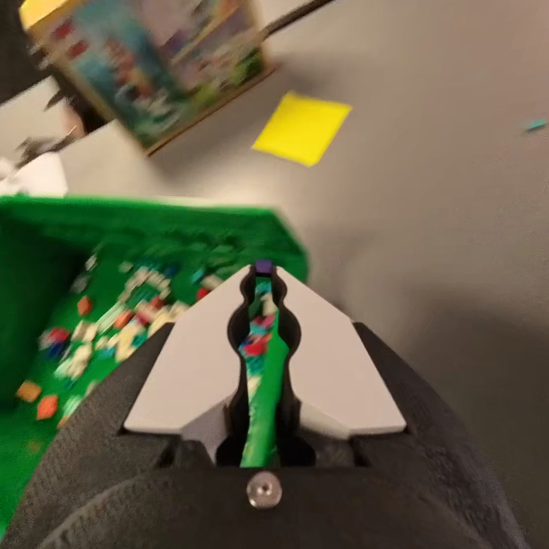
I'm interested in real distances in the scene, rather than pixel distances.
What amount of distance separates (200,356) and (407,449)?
57 mm

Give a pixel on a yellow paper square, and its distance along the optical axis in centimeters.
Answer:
[301,127], 32.8 centimeters

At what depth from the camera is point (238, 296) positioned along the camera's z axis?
0.108 m

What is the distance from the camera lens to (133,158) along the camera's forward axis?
37.0cm

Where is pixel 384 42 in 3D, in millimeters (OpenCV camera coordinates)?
(123, -257, 347)

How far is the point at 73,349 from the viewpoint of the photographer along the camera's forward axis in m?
0.282

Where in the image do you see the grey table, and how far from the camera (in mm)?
[440,217], 256 mm

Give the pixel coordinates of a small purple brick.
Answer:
(265, 266)

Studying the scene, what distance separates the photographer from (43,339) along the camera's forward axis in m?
0.284

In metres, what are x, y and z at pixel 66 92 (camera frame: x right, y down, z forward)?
(-0.319, -0.271, 0.446)

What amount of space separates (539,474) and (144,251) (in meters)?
0.350

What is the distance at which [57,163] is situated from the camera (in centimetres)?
39.7

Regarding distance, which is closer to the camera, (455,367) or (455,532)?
(455,532)

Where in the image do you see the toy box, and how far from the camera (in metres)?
(157, 61), 0.299 metres

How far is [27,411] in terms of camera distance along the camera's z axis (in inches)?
10.56

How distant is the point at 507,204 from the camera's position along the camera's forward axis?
24.8 centimetres

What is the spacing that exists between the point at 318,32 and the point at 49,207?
0.369 meters

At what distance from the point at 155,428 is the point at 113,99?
1.152 feet

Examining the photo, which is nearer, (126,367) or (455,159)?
(126,367)

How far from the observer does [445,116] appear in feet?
0.962

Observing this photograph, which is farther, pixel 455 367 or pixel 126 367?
pixel 455 367
